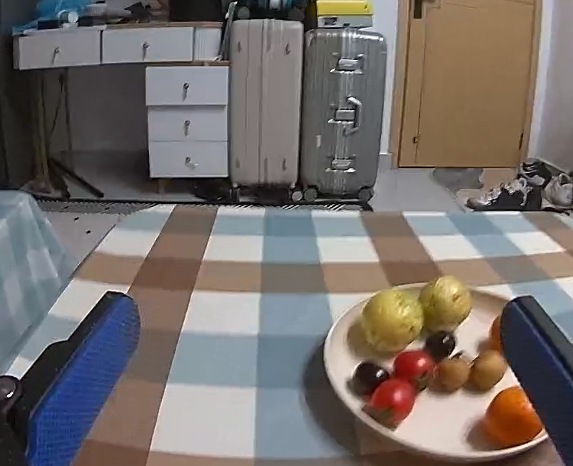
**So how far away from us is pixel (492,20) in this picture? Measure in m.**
I'd estimate 2.349 m.

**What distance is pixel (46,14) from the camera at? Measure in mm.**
Somewhere near 1754 mm.

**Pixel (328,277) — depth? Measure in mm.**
Approximately 520 mm.

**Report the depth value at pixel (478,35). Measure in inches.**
I'd estimate 94.3 in.

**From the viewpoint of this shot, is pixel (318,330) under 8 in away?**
No.

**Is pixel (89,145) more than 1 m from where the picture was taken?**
Yes.

